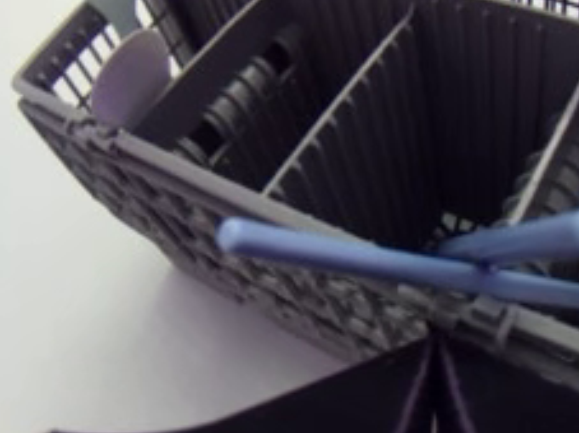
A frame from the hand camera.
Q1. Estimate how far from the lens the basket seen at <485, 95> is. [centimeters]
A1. 16.6 centimeters

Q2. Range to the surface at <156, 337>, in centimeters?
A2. 24.6 centimeters

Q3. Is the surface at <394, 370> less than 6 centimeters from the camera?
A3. nope

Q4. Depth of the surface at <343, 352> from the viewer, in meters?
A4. 0.200 meters

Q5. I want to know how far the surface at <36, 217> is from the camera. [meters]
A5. 0.314 meters

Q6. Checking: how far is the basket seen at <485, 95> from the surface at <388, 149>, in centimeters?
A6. 3.4 centimeters

